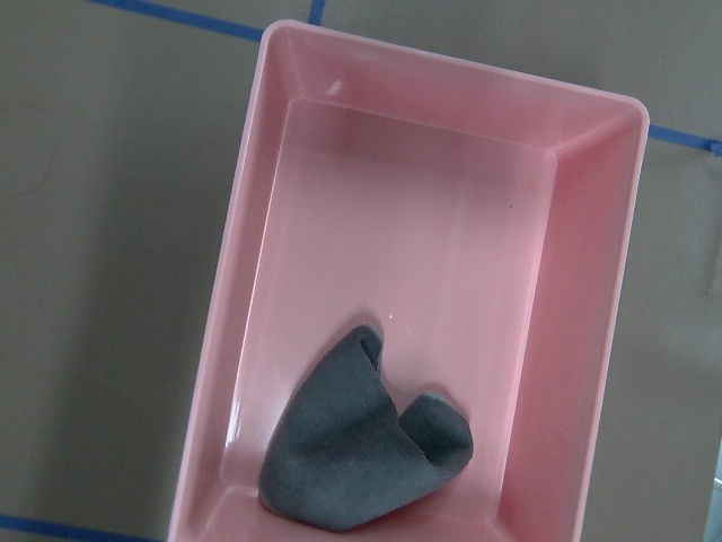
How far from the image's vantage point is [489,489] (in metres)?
0.42

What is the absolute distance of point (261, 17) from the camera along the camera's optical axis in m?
0.41

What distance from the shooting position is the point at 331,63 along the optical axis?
34.6 centimetres

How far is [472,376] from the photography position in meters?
0.42

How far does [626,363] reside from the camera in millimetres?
429

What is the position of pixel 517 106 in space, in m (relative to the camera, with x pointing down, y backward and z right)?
(-0.113, -0.362, 0.107)

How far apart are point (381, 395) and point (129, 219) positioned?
0.23 metres

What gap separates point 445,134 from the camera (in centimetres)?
42.0

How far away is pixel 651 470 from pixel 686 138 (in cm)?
27.8

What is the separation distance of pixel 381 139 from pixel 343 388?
0.20 m

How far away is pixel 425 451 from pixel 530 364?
10.7 centimetres

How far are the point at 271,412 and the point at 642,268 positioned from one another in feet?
1.06

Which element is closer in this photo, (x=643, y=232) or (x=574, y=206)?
(x=574, y=206)

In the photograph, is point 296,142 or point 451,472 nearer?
point 451,472

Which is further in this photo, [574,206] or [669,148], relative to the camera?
[669,148]

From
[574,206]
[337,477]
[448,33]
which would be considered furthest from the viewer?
[448,33]

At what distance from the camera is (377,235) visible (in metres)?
0.41

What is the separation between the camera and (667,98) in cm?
43.6

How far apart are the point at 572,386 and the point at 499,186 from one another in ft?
0.54

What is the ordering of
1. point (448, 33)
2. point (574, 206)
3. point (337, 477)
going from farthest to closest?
point (448, 33)
point (574, 206)
point (337, 477)

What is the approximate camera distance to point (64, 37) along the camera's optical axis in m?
0.40

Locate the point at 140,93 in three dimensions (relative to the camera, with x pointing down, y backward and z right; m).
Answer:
(-0.136, -0.402, -0.171)

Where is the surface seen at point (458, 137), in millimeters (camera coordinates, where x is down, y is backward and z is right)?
(-106, -421, 78)
